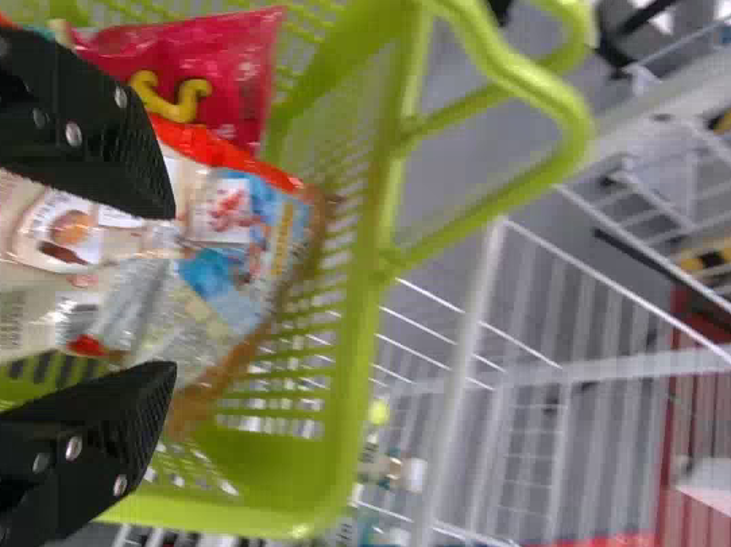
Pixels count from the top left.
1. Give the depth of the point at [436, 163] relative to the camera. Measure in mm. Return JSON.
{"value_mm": 1628}
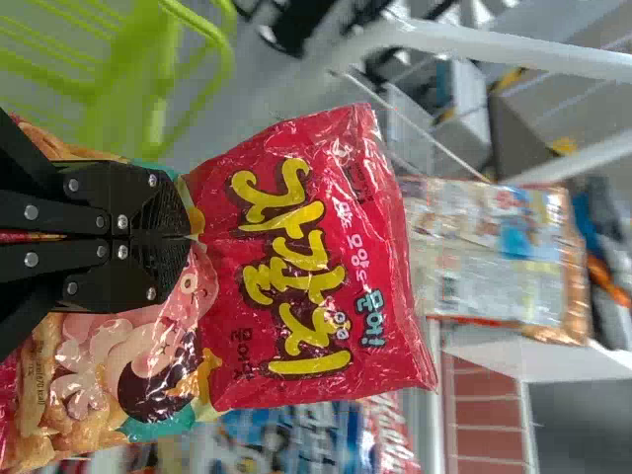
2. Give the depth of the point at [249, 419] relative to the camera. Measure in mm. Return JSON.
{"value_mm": 384}
